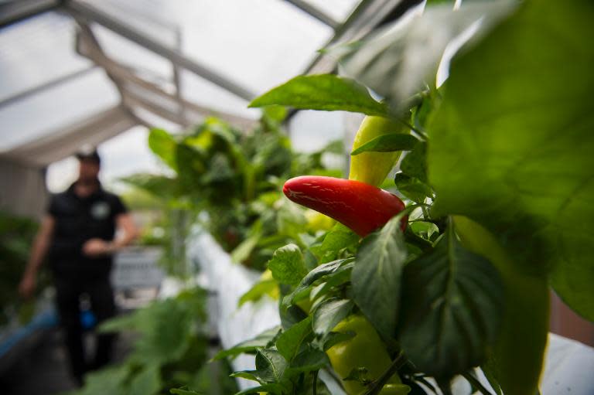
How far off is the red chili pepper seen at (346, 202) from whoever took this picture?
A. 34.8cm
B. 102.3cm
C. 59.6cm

A. 34.8cm

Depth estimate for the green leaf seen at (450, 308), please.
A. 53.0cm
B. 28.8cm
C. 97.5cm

B. 28.8cm

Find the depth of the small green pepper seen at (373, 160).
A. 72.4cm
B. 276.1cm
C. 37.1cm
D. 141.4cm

C. 37.1cm

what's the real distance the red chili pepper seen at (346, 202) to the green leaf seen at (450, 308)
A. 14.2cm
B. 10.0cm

B. 10.0cm

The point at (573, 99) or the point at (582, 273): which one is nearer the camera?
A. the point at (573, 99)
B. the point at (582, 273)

A. the point at (573, 99)

